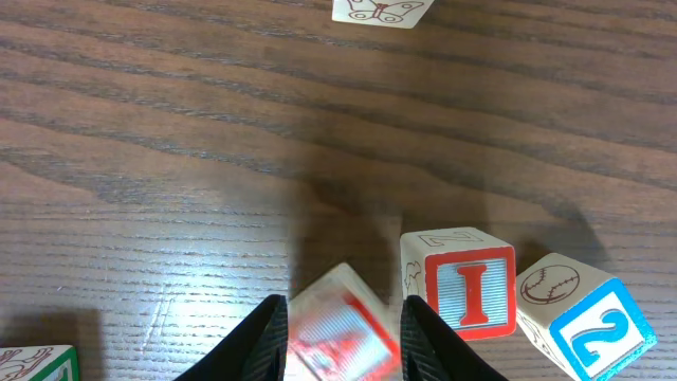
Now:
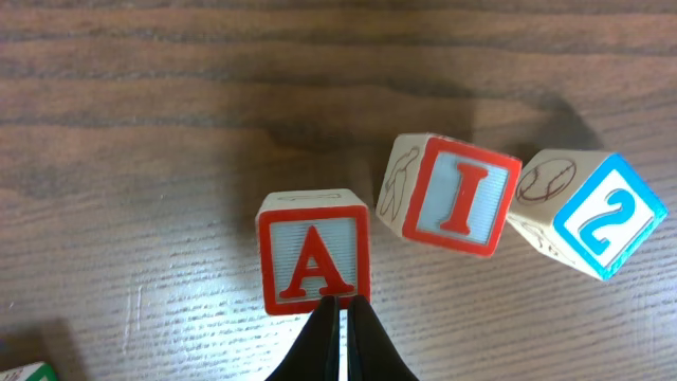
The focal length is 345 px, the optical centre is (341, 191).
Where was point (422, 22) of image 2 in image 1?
[467, 121]
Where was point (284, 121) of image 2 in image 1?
[329, 180]
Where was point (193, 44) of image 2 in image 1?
[268, 102]
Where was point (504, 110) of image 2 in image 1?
[524, 210]
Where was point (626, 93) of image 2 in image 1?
[638, 217]
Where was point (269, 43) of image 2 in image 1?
[332, 113]
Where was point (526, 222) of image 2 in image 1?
[525, 317]
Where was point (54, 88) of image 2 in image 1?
[146, 114]
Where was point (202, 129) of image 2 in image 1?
[258, 173]
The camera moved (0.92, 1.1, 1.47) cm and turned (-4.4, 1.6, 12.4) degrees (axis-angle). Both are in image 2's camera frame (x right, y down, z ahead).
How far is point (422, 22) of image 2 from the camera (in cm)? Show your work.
In image 1: (467, 121)
Lens distortion: small
Without the rotation = (467, 121) rotated by (4.4, -1.6, -12.4) degrees = (438, 69)
Shift in y = 69 − 22 = 47 px
Pixels from centre = 69 − 191 = -122 px
Depth = (focal length × move down − pixels from centre × move ahead) / shift = (345 × 1.1 − (-122) × 1.47) / 47 = (379.5 − (-179.34)) / 47 = 558.84 / 47 = 11.9 cm
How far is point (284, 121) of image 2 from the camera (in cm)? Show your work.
In image 1: (329, 180)
Lens distortion: small
Without the rotation = (329, 180) rotated by (4.4, -1.6, -12.4) degrees = (314, 157)
Shift in y = 157 − 121 = 36 px
Pixels from centre = 157 − 191 = -34 px
Depth = (focal length × move down − pixels from centre × move ahead) / shift = (345 × 1.1 − (-34) × 1.47) / 36 = (379.5 − (-49.98)) / 36 = 429.48 / 36 = 11.9 cm
